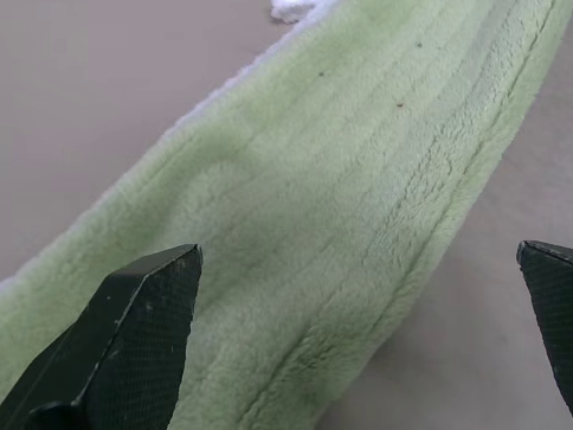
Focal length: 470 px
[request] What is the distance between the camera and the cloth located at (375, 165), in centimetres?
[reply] approximately 14.7 centimetres
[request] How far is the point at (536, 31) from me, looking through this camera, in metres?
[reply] approximately 0.177 metres
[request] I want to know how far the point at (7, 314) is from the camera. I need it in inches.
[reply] approximately 4.3 inches
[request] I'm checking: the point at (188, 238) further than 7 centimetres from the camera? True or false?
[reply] true
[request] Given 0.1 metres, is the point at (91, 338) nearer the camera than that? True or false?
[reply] true
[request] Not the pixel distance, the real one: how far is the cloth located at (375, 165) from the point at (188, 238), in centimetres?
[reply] approximately 6.2 centimetres
